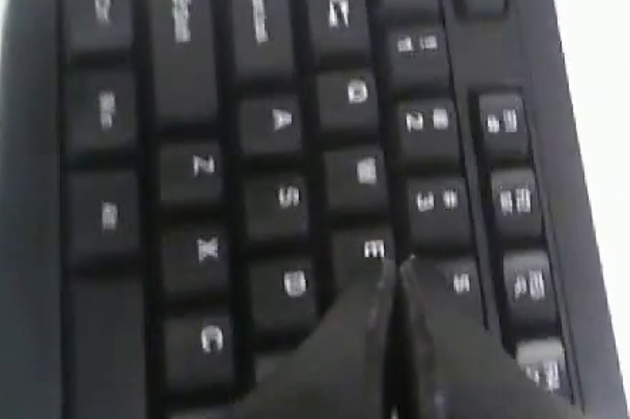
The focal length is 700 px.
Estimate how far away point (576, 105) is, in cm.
19.6
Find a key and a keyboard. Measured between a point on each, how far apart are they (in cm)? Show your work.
Key: pixel (181, 46), depth ≈ 17.0 cm
Keyboard: pixel (235, 127), depth ≈ 16.7 cm
Difference across the image ≈ 2.4 cm
Depth difference = 17.0 - 16.7 = 0.3 cm
Straight-line distance = √(difference across the image² + depth difference²) = √(2.4² + 0.3²) = 2.4 cm
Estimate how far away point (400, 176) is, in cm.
16.9
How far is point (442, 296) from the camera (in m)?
0.100
